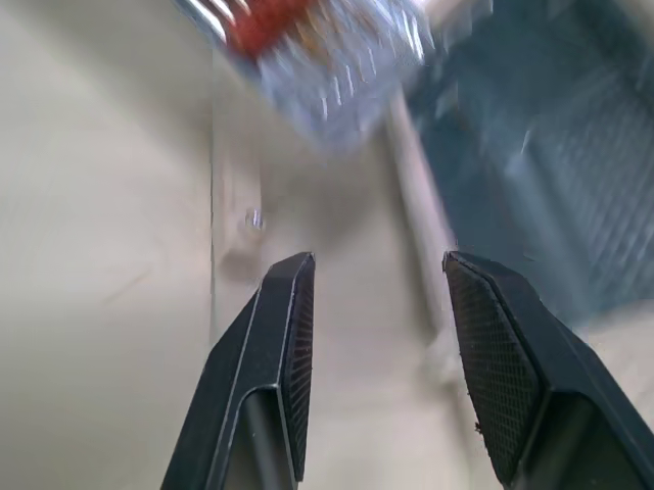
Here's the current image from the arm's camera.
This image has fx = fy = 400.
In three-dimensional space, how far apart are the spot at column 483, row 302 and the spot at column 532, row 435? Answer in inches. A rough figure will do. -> 1 inch.
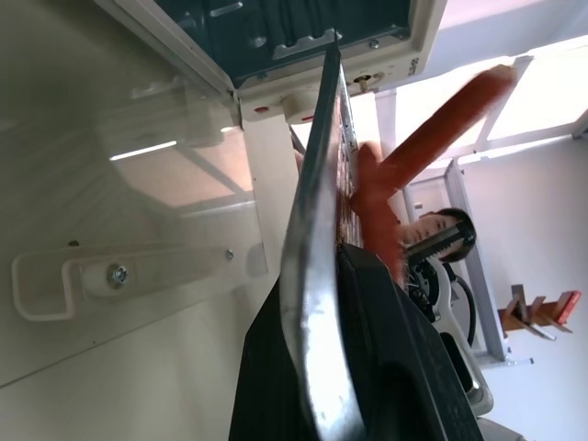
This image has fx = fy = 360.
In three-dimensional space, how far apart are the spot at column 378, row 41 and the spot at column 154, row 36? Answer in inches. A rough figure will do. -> 6 inches.
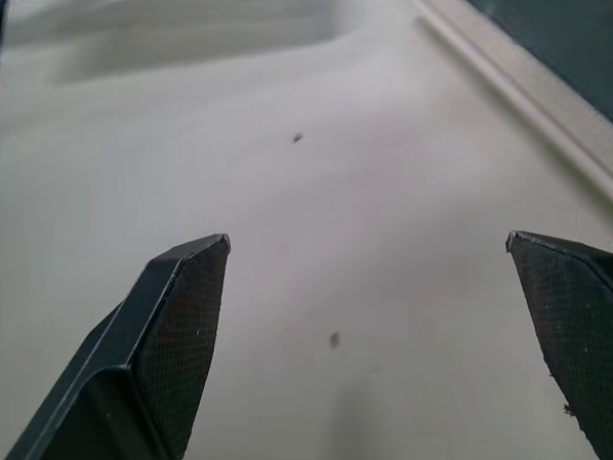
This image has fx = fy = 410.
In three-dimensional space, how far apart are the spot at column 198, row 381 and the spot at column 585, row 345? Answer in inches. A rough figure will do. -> 3 inches.
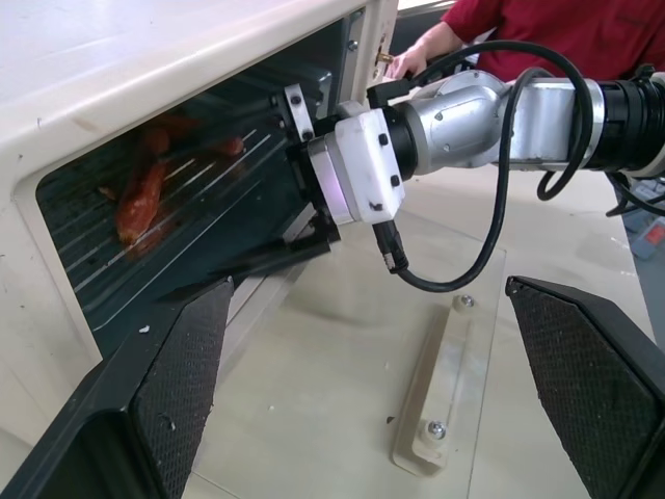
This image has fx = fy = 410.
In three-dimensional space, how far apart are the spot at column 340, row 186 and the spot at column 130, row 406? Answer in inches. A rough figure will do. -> 6 inches.
